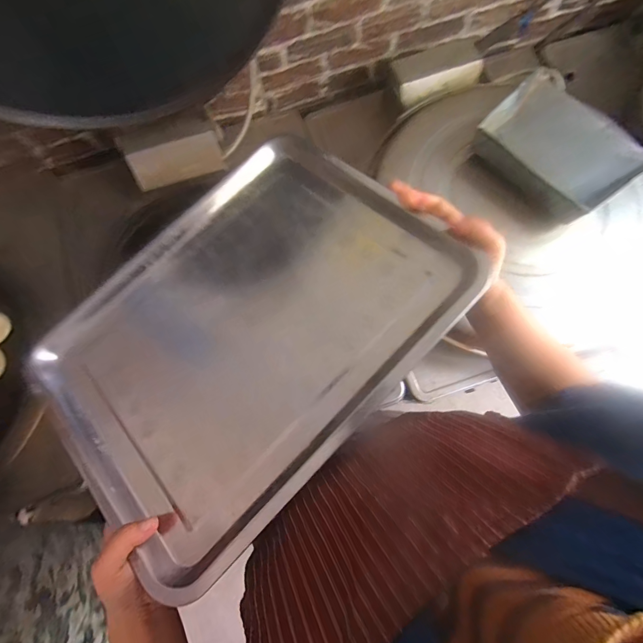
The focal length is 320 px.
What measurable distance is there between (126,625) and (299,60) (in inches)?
39.89

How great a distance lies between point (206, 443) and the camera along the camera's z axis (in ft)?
1.06

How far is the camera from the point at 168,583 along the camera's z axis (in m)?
0.26

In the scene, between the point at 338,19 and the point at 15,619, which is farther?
the point at 338,19

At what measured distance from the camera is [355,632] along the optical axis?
7.17 inches

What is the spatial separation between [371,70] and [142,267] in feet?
2.63

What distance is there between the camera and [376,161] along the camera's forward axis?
696 mm

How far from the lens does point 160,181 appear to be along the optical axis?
727 mm

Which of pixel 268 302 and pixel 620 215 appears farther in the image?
pixel 620 215

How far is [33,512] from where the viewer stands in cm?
65.0

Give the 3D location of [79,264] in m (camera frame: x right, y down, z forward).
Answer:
(-0.546, -0.128, 0.706)

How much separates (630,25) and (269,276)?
1085mm

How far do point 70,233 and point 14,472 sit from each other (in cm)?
53.2

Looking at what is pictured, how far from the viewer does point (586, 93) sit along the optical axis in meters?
0.86

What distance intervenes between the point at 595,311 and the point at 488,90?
0.57 meters

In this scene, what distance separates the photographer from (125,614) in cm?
26.7

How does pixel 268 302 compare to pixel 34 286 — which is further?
pixel 34 286

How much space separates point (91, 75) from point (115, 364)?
79.0 centimetres

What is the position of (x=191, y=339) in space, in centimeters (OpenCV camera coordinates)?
(-15.1, 2.2, 36.4)

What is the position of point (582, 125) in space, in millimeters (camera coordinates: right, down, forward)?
(504, -378, 647)

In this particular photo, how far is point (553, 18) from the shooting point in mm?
841

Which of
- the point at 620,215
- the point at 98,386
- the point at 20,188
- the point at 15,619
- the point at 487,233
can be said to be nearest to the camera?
the point at 487,233

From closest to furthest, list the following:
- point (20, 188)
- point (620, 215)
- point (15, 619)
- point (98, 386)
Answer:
point (98, 386)
point (15, 619)
point (620, 215)
point (20, 188)
